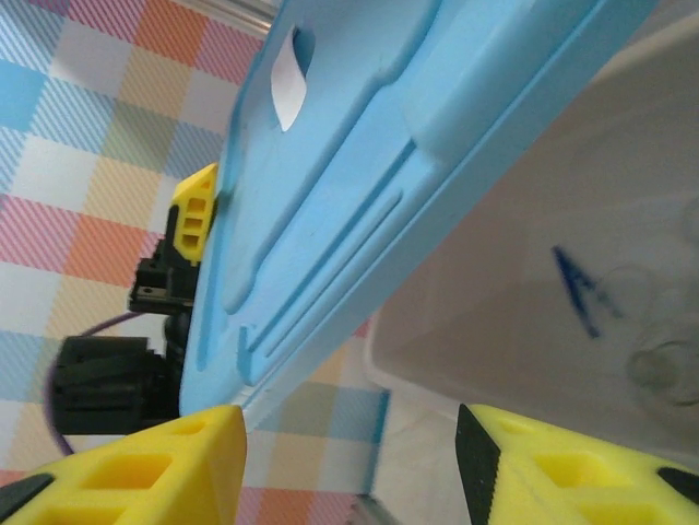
**Measure the straight-line distance from the spot at (198, 311) to the tweezers at (577, 290). [cm] Number only.**
36.7

**Guess how far the spot at (433, 496) is from the lens. [cm] Number only.**
54.9

**Is the tweezers at (577, 290) less than 70 cm from the camera?**
Yes

**From the spot at (523, 44), how far is the spot at (170, 136)? [cm] Number only.**
65.1

**Camera-to-spot at (198, 311) range? [cm] Number only.**
23.2

**If you stretched a string from the spot at (80, 374) straight to the spot at (433, 496), how long would it be? [cm] Number only.**
45.0

**what depth is the spot at (80, 374) at
[cm] Number only.**
29.4

**is the spot at (413, 315) nearer to camera compared to the spot at (523, 44)**
No

